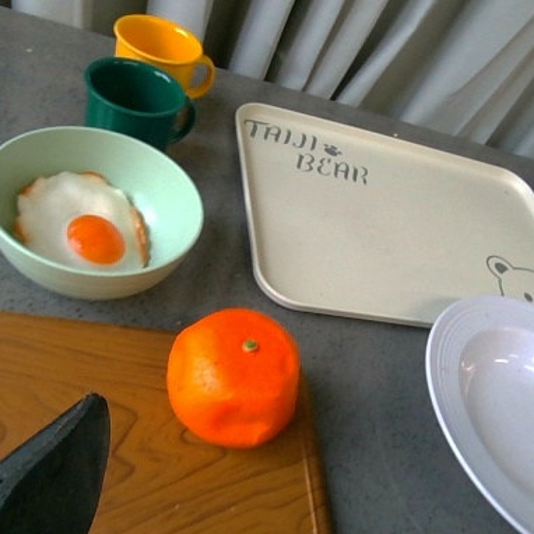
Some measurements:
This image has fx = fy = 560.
- Which is farther from the tips of the gripper's fingers, the pale green bowl at (134, 167) or the orange at (234, 365)?
- The pale green bowl
- Look at the pale green bowl at (134, 167): is the plate at (378, 227) to its left or its right in the photo?
- Right
- From the camera's point of view, does the plate at (378, 227) need to move closer or farther to get to the orange at (234, 365)?
- Closer
